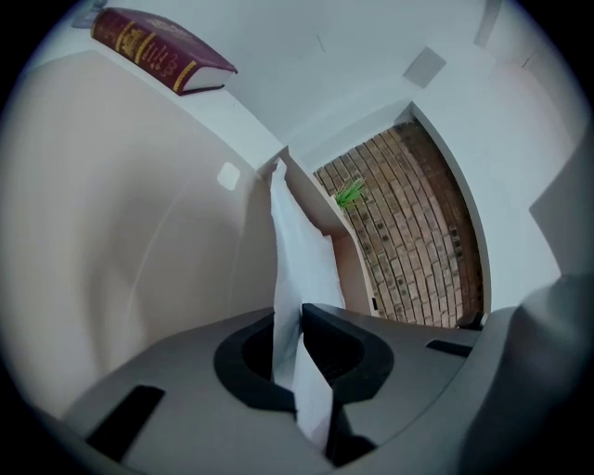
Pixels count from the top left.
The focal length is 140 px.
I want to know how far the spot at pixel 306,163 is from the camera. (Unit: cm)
77.5cm from the camera.

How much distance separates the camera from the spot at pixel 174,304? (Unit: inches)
Roughly 2.2in from the viewpoint.

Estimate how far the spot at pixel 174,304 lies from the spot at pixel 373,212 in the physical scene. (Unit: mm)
About 865mm.

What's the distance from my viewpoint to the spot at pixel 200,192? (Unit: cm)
It's 9.2cm away.

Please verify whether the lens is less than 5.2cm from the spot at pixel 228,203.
nope

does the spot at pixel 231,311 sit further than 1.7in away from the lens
yep

